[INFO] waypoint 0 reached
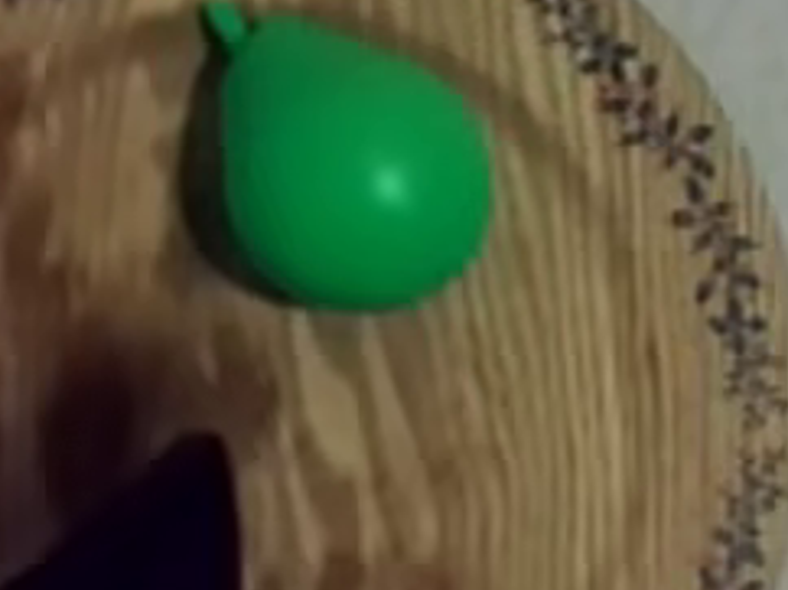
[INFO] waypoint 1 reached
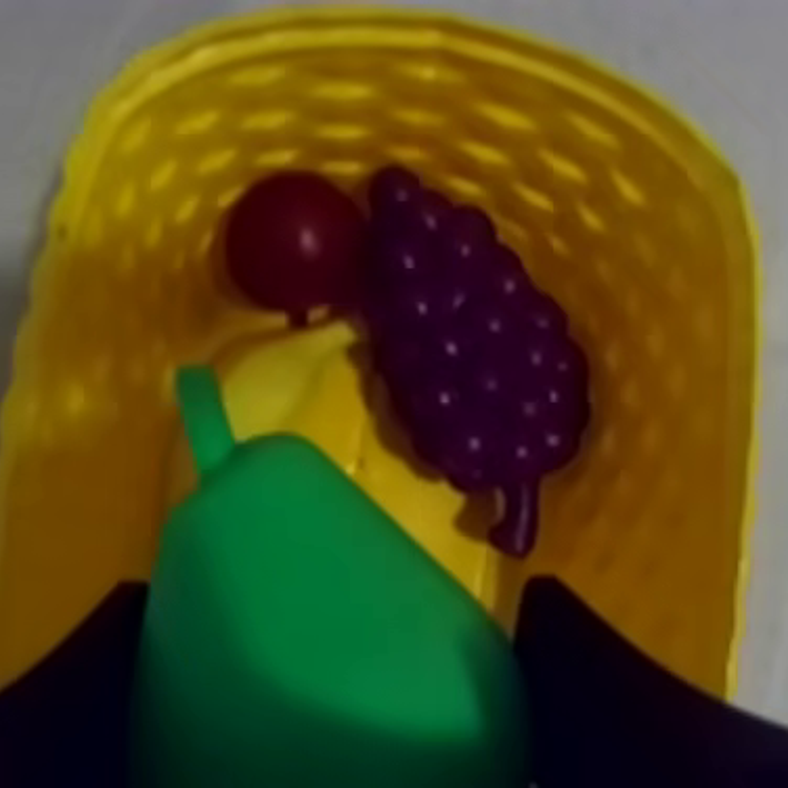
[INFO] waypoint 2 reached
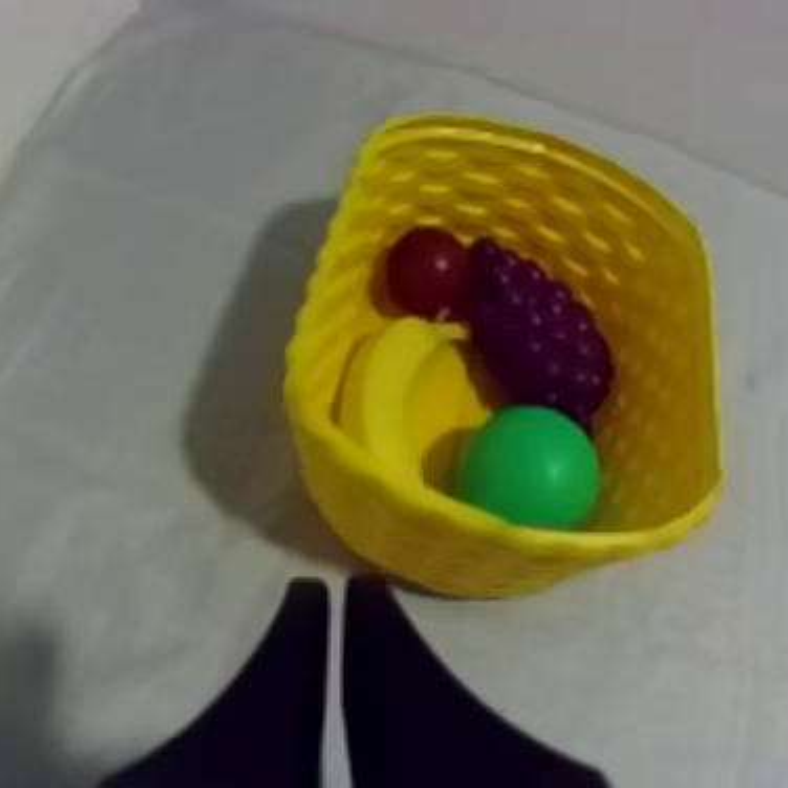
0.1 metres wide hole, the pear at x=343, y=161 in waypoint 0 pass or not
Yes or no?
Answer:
Yes.
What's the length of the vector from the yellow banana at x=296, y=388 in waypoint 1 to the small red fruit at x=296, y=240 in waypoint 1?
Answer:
0.052 metres.
